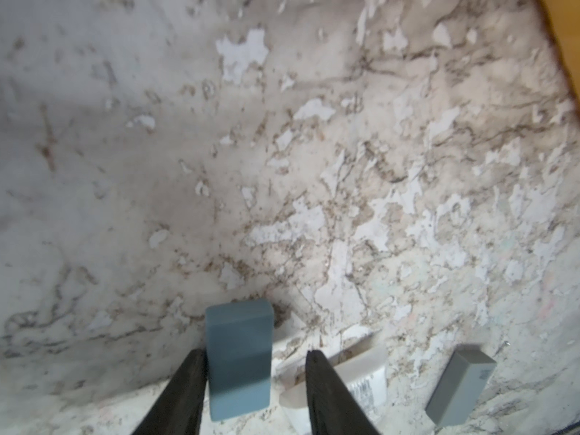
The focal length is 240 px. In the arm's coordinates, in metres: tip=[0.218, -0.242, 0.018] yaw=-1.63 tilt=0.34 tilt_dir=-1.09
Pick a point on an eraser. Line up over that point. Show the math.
Eraser: at (238, 361)
Going straight down, the gripper lands at: (254, 359)
Error right in the picture ≈ -0.006 m
Error up in the picture ≈ 0.004 m
Picture right, in the arm's axes = (cos(yaw), sin(yaw)) = (cos(-1.63), sin(-1.63)) = (-0.059, -0.998)
Picture up, in the arm's axes = (-sin(yaw), cos(yaw)) = (0.998, -0.059)
Move = error right × picture right + error up × picture up = -0.006 × (-0.059, -0.998) + 0.004 × (0.998, -0.059) = (0.004, 0.006) m
Goal = tip + move = (0.218, -0.242) + (0.004, 0.006) = (0.222, -0.236) m
Distance to move = √(0.004² + 0.006²) = 0.007 m
Lined up already (within 0.02 m)? 0.007 < 0.02, so yes
